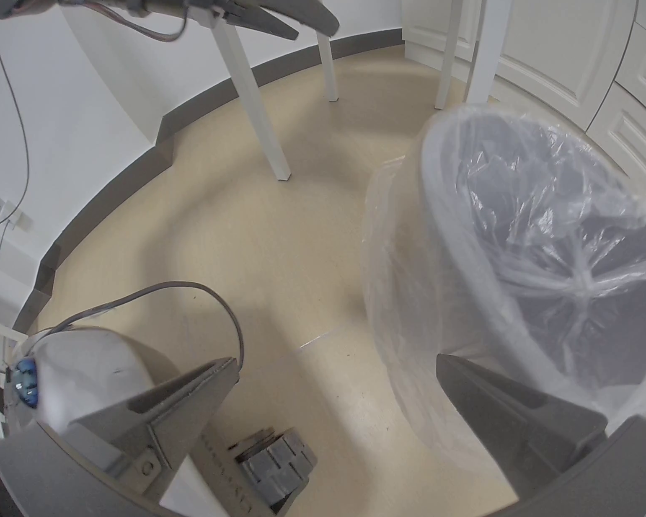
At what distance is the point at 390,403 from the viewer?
25.4 cm

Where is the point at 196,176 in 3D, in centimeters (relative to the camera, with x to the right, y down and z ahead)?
(-36.9, -23.5, 55.6)

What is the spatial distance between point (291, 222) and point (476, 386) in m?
0.386

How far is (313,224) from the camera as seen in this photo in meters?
0.398

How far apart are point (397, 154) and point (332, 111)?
0.281 meters

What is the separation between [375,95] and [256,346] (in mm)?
750

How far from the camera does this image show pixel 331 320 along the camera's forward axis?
0.319 meters

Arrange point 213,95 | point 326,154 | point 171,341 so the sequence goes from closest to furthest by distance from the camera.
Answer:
point 171,341, point 326,154, point 213,95

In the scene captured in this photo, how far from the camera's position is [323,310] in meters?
0.328

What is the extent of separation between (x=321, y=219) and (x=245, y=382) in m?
0.305

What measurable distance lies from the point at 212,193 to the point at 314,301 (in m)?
0.388

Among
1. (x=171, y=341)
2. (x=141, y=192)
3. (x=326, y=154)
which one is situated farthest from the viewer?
(x=141, y=192)

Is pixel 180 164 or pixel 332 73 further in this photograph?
pixel 180 164

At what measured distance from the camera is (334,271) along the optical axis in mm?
351

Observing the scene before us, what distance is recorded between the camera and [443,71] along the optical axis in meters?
0.398

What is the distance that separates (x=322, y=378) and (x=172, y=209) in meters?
0.555

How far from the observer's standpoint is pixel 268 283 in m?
0.365

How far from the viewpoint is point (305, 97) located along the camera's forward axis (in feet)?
2.105

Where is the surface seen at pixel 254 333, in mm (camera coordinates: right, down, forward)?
(-110, 120, 332)

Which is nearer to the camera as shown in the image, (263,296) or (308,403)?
(308,403)

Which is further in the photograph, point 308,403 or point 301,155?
point 301,155

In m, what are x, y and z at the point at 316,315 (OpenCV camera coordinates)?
(-0.011, 0.086, 0.326)

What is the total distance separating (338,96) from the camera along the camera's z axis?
604mm
